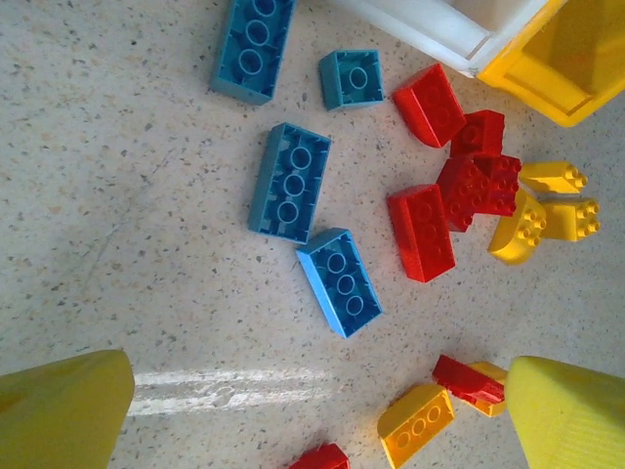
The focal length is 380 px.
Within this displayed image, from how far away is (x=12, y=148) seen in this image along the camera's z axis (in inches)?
6.93

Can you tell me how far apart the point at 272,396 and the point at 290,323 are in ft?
0.161

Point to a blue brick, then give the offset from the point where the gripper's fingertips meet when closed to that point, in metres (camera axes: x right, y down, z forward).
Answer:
(338, 282), offset (0.015, -0.004, 0.144)

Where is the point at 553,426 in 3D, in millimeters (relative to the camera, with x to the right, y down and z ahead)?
(48, 39, 76)

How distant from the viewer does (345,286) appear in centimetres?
24.5

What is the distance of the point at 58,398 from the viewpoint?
0.069 metres

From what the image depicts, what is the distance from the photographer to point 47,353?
190 mm

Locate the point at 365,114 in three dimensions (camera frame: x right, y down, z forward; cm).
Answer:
(3.6, -8.2, 26.0)

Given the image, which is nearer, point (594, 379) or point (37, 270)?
point (594, 379)

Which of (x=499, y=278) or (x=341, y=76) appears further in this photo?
(x=499, y=278)

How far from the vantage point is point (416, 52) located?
274 mm

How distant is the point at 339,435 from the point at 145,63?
0.890ft

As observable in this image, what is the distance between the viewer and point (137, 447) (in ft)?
0.703

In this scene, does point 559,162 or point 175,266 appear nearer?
point 175,266

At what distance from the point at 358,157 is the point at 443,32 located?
0.303ft

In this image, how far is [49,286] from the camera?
188 mm

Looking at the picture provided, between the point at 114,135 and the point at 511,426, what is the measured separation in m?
0.420

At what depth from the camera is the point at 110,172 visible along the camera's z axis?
0.195m
